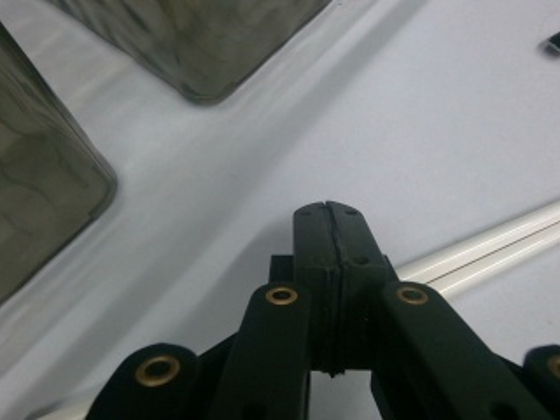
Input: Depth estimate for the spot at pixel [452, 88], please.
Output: 0.138 m
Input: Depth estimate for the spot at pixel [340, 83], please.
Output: 0.138 m
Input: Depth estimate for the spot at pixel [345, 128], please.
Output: 0.131 m
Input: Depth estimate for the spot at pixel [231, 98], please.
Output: 0.134 m
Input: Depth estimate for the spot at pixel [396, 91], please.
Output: 0.137 m
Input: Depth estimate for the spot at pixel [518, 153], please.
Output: 0.129 m
